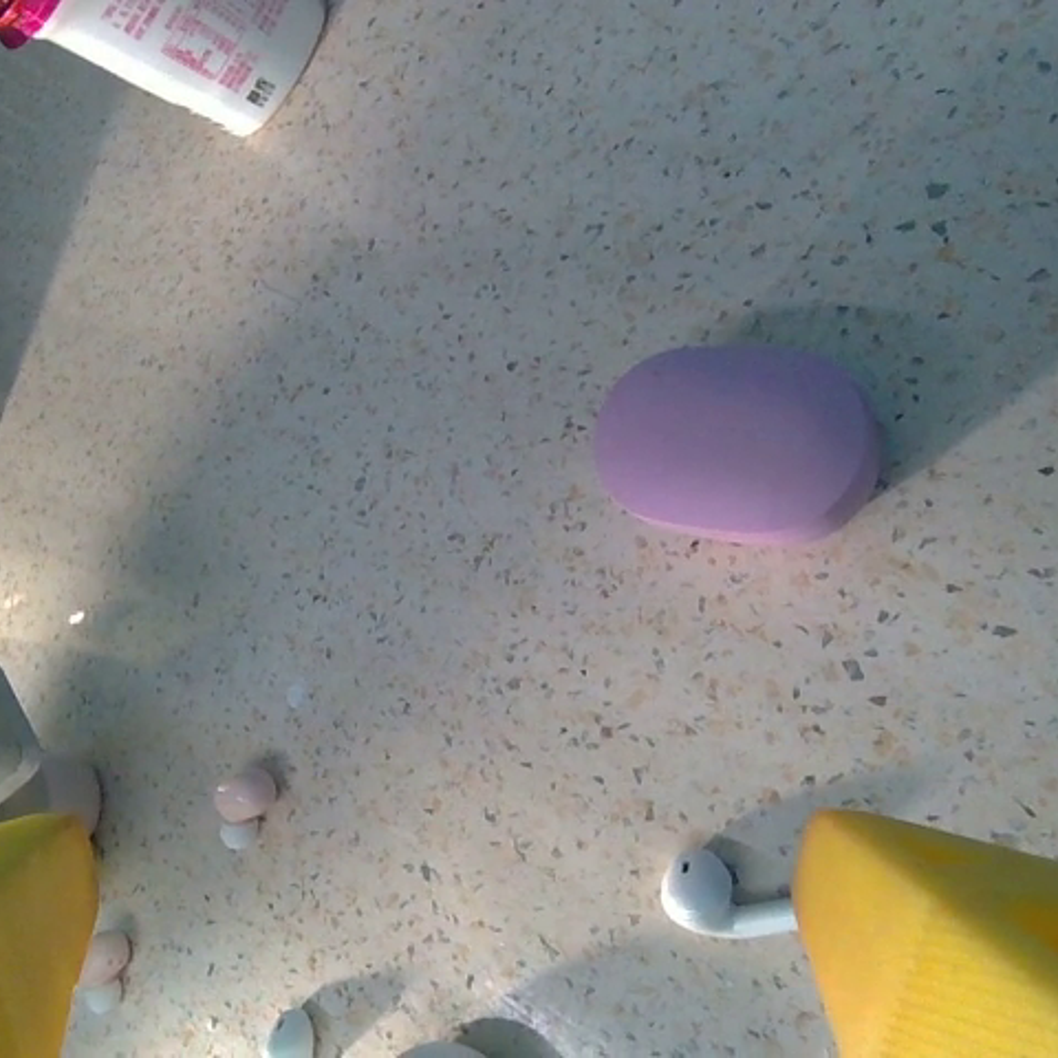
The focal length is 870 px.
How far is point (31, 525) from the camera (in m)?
0.403
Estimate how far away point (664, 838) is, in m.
0.199
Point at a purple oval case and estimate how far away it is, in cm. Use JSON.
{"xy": [737, 441], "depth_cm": 17.8}
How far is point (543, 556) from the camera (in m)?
0.231
